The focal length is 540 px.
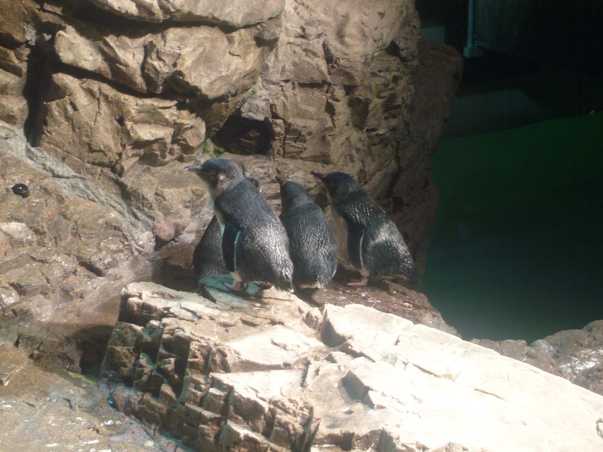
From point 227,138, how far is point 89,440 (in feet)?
10.8

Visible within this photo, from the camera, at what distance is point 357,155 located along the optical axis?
598cm

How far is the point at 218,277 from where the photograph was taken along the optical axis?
12.3ft

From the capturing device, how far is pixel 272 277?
11.4 ft

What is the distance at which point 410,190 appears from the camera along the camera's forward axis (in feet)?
24.0

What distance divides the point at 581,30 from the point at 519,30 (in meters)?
0.78

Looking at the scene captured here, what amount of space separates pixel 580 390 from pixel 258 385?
5.00 ft

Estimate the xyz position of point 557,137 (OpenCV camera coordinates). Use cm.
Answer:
(431, -149, 912)

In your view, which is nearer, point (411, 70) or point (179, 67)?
point (179, 67)

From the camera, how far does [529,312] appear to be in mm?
7316

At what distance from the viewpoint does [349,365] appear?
2.58m

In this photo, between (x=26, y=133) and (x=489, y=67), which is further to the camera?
(x=489, y=67)

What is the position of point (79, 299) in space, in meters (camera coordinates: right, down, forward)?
(-1.56, 0.51, 3.80)

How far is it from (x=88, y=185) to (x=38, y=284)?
884 mm

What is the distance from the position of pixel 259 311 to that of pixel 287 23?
3045mm

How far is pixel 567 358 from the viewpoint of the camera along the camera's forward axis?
3.73 meters

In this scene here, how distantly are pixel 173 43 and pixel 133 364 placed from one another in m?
2.30

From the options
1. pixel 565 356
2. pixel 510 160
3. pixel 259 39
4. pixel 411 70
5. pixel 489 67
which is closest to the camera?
pixel 565 356

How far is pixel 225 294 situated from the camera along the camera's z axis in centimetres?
344

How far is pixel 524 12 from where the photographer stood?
23.9 ft

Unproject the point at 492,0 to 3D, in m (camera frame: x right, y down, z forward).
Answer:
(2.46, -2.90, 6.98)

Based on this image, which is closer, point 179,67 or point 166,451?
point 166,451

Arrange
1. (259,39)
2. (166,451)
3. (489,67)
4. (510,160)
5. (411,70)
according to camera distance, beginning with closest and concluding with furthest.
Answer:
(166,451) → (259,39) → (411,70) → (489,67) → (510,160)
